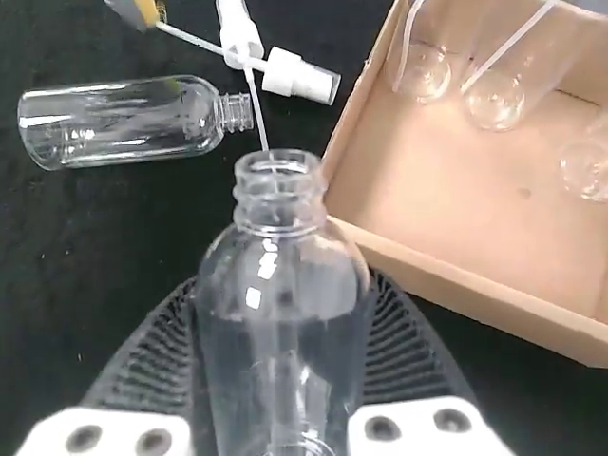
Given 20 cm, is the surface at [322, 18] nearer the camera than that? No
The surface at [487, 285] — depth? It's about 16.1 cm away.
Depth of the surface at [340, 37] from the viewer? About 26.1 cm from the camera.
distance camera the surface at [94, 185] 23.7 cm.
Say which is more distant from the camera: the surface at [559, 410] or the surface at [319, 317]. I'd go with the surface at [559, 410].
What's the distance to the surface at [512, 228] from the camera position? Somewhere near 22.6 cm.
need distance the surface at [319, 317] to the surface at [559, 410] I'd say 16.9 cm.
